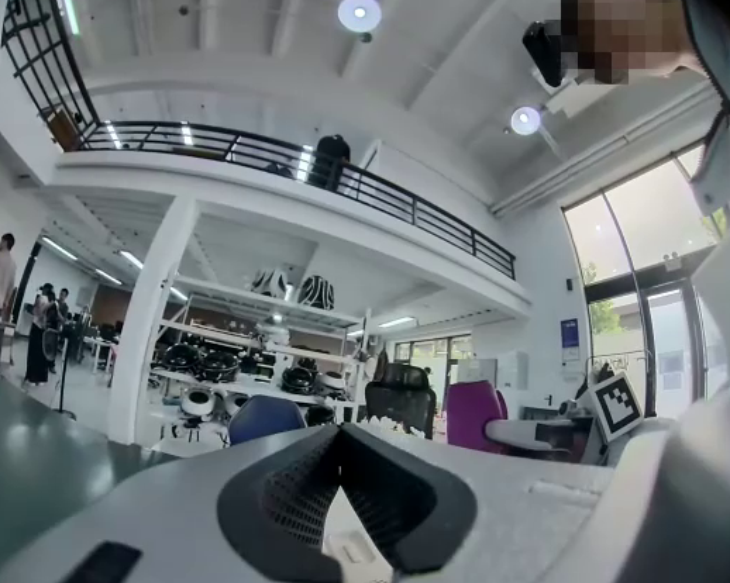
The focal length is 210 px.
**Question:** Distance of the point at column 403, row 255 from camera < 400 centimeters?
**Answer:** Yes.

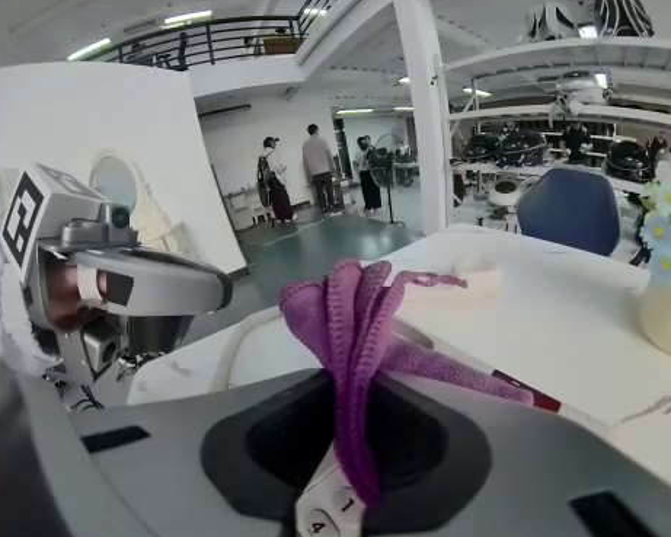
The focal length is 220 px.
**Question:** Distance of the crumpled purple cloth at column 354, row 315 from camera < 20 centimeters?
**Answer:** Yes.

